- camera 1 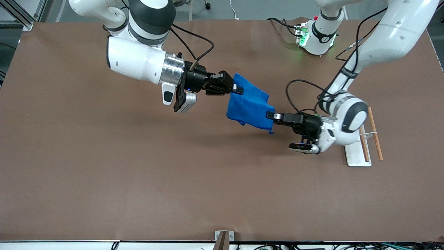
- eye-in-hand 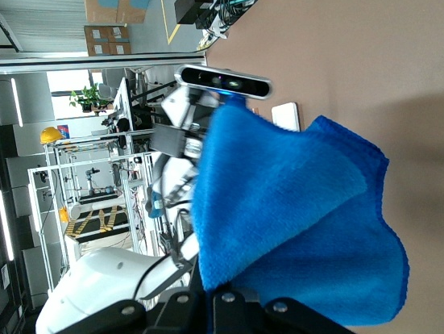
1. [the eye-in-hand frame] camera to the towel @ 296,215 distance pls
Measured from the camera, the towel @ 296,215 is 148 mm away.
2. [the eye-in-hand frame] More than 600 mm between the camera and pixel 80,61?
yes
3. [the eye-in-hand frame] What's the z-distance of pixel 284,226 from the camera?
The camera sees pixel 284,226 at a depth of 146 mm.
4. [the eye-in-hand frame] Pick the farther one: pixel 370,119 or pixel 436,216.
Seen from the camera, of pixel 370,119 and pixel 436,216 the further one is pixel 370,119.
